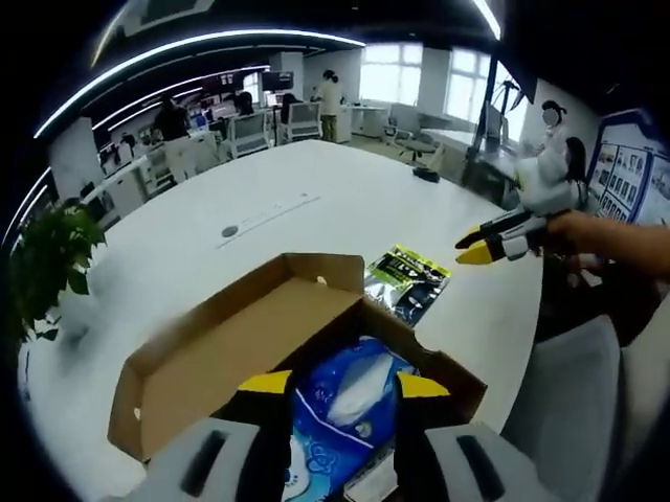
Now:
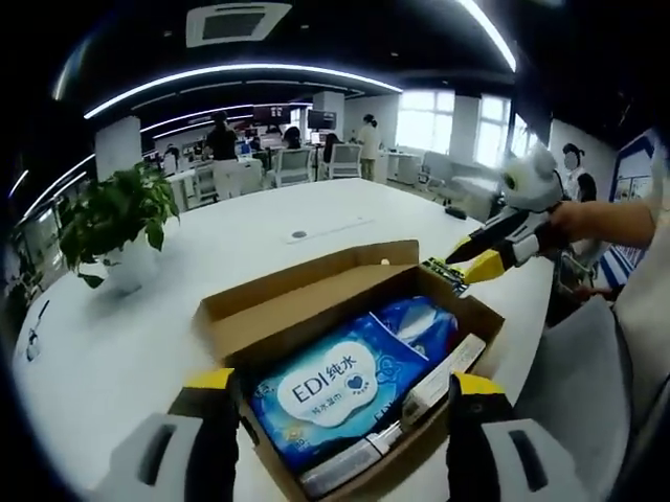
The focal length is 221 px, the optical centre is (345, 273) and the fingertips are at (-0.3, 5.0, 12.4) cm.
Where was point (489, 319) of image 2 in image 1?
[465, 381]
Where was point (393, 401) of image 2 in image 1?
[327, 495]
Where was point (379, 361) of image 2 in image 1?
[310, 447]
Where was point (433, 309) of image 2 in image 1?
[389, 355]
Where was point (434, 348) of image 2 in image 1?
[383, 428]
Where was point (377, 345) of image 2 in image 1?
[304, 429]
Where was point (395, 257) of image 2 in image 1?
[333, 277]
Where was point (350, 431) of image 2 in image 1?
out of view
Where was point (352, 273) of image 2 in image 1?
[284, 292]
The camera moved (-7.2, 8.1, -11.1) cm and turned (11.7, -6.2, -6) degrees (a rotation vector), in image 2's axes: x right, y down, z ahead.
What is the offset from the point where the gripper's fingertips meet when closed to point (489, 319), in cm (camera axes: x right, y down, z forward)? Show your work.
In image 1: (465, 381)
Lens distortion: too large to triangulate
Estimated depth ≈ 23.5 cm
Right of the camera ≈ 18.4 cm
Down from the camera ≈ 5.9 cm
Offset = (right, down, depth) − fingertips = (18.4, 5.9, 23.5) − (-0.3, 5.0, 12.4) = (18.7, 0.9, 11.1) cm
Would the fingertips close on that exact spot? no
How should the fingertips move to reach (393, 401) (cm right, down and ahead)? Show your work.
In image 1: (327, 495)
Lens distortion: too large to triangulate
Estimated depth ≈ 19.0 cm
Right of the camera ≈ 4.7 cm
Down from the camera ≈ 12.8 cm
Offset = (right, down, depth) − fingertips = (4.7, 12.8, 19.0) − (-0.3, 5.0, 12.4) = (5.0, 7.8, 6.6) cm
Would the fingertips close on that exact spot? no
